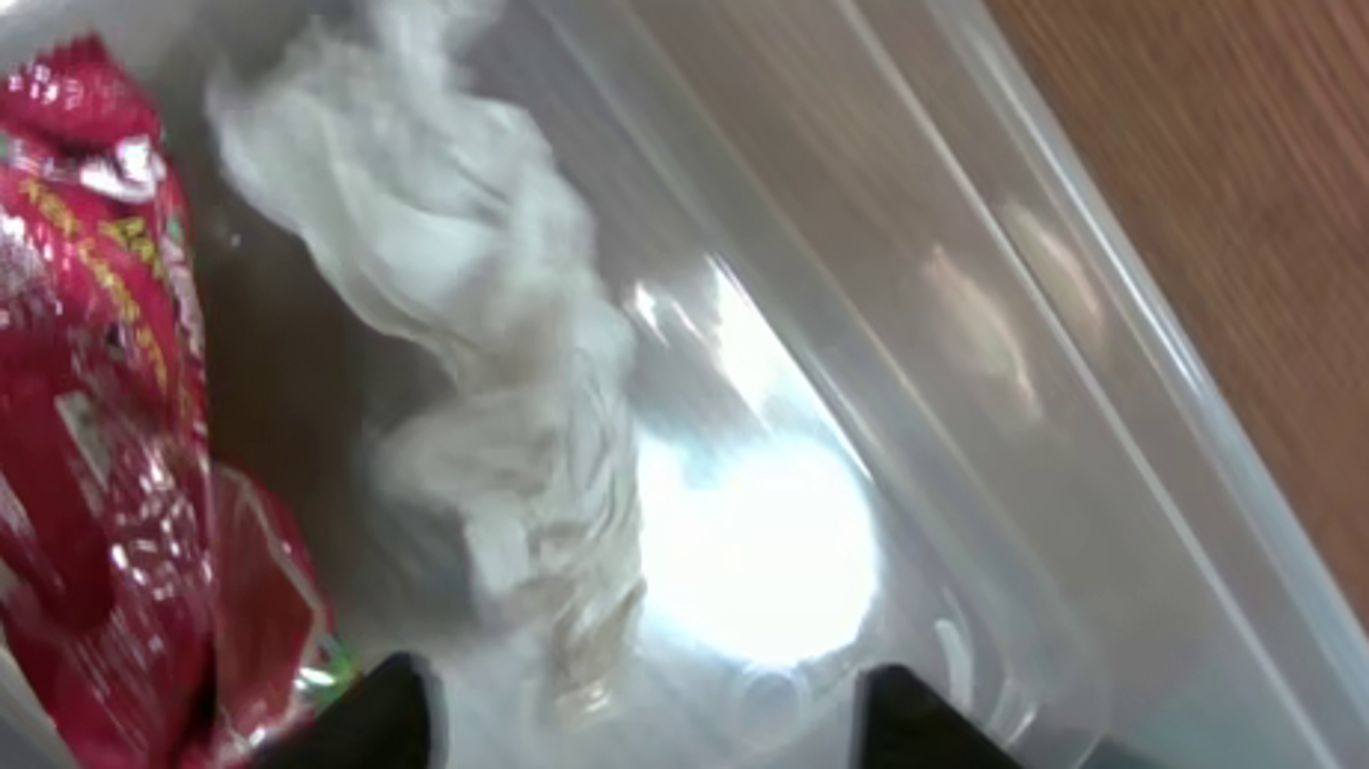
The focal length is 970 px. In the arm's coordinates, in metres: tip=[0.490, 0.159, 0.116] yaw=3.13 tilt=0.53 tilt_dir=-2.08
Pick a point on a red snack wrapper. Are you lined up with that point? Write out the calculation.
Red snack wrapper: pixel (10, 221)
Spot straight below the gripper: (532, 561)
Error right in the picture ≈ -0.081 m
Error up in the picture ≈ 0.055 m
Picture right, in the arm's axes = (cos(yaw), sin(yaw)) = (cos(3.13), sin(3.13)) = (-1.000, 0.012)
Picture up, in the arm's axes = (-sin(yaw), cos(yaw)) = (-0.012, -1.000)
Move = error right × picture right + error up × picture up = -0.081 × (-1.000, 0.012) + 0.055 × (-0.012, -1.000) = (0.080, -0.056) m
New position = tip + move = (0.490, 0.159) + (0.080, -0.056) = (0.570, 0.103) m
Length of the move = √(0.080² + (-0.056)²) = 0.098 m
Lined up (within 0.02 m)? 0.098 ≥ 0.02, so no
